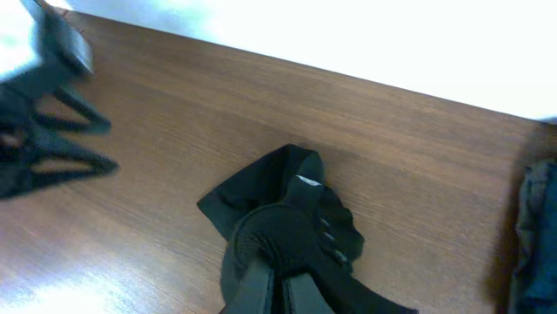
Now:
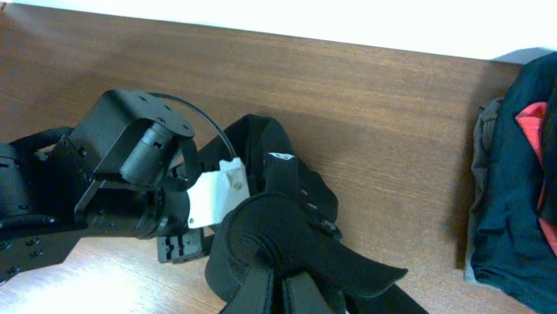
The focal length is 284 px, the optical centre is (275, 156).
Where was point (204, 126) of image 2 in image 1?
[244, 150]
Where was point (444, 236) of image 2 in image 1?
[481, 297]
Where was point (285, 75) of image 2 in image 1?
[327, 110]
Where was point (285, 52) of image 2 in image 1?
[329, 88]
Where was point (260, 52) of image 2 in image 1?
[305, 85]
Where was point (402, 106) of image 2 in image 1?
[444, 156]
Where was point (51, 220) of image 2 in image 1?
moved
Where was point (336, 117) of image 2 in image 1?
[376, 157]
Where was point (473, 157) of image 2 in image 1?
[517, 217]
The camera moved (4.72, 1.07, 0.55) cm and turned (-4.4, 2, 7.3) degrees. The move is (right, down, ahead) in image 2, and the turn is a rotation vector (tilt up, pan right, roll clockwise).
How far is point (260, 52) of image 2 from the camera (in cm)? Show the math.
In image 1: (305, 85)
Lens distortion: small
Corrected for the turn = (305, 85) rotated by (4.4, -2, -7.3) degrees = (285, 59)
Shift in x = 285 - 260 = 25 px
Pixels from centre = 285 - 275 = 10 px
Depth = (focal length * move right - pixels from centre * move ahead) / shift = (284 * 4.72 - 10 * 0.55) / 25 = (1340.48 - 5.5) / 25 = 1334.98 / 25 = 53.4 cm
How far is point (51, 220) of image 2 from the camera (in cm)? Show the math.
In image 1: it moved, so can't triangulate
Depth by eye: about 17.9 cm
